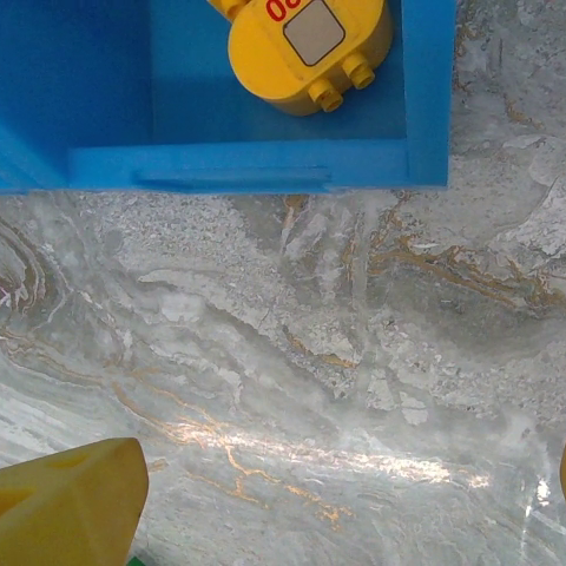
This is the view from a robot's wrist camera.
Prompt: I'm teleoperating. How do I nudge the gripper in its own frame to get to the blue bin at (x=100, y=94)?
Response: 101 millimeters to the left; 62 millimeters up; 131 millimeters forward

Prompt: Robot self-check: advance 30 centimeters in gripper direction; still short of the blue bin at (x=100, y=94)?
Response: No

